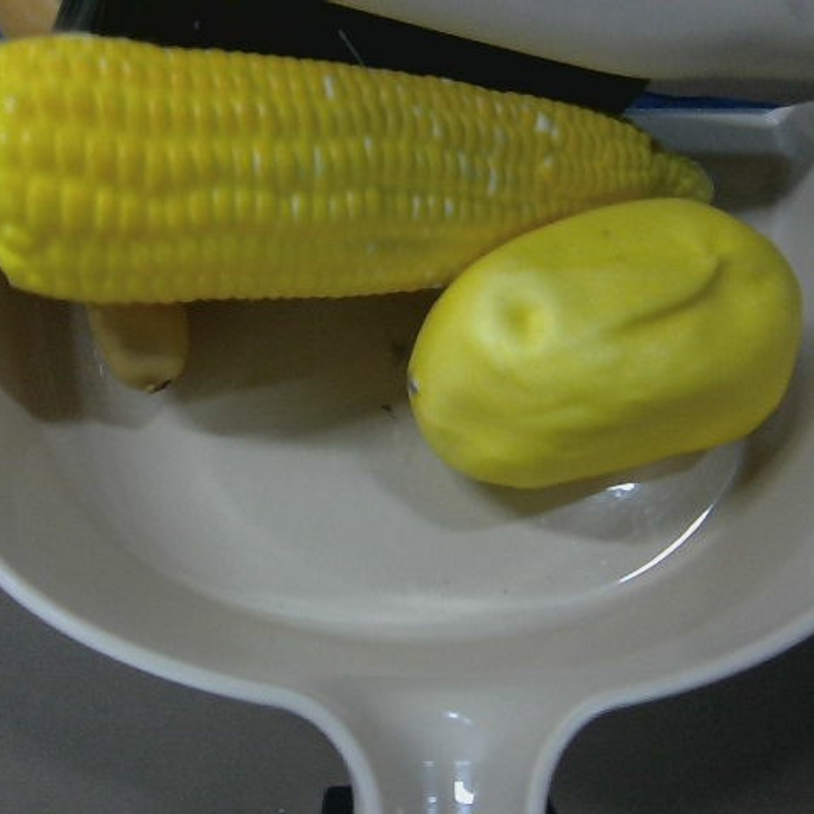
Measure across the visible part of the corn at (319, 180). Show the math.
True size ~ 4.7 cm
Edges: (307, 295), (333, 64)
Apparent size = sqrt((333 - 307)**2 + (295 - 64)**2) = 232 px
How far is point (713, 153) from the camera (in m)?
0.225
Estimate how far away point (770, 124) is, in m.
0.222
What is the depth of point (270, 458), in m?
0.211
